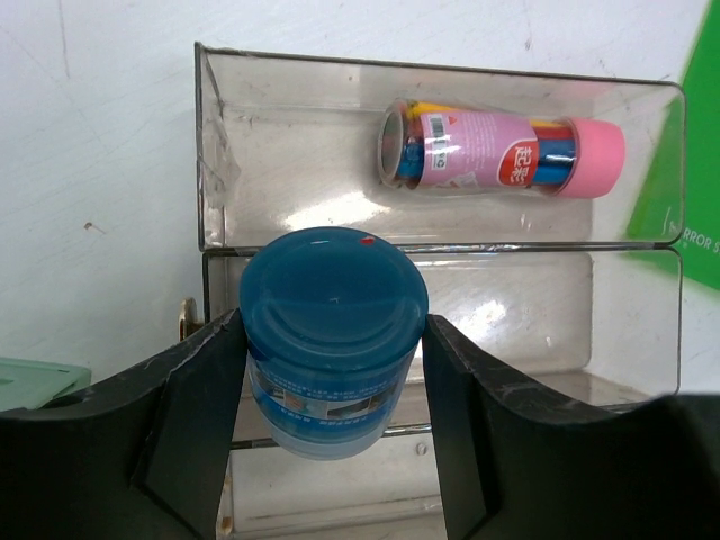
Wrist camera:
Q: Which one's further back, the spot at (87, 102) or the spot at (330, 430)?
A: the spot at (87, 102)
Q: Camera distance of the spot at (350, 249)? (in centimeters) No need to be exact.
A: approximately 15 centimetres
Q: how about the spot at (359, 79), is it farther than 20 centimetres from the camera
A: yep
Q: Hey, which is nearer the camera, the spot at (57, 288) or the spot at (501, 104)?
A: the spot at (57, 288)
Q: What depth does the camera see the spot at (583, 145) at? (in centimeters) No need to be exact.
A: approximately 22 centimetres
